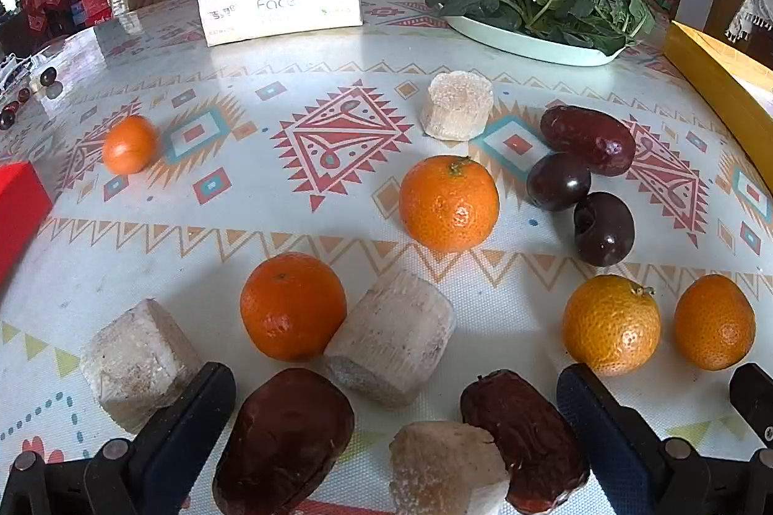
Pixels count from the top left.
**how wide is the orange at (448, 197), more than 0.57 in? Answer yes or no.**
Yes.

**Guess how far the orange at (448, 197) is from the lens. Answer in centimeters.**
The orange at (448, 197) has a depth from the camera of 12.4 cm.

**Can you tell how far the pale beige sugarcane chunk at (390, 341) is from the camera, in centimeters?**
Relative to the camera, the pale beige sugarcane chunk at (390, 341) sits at a depth of 9.4 cm.

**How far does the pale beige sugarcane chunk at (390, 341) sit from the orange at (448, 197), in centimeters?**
The straight-line distance between the orange at (448, 197) and the pale beige sugarcane chunk at (390, 341) is 5.4 cm.

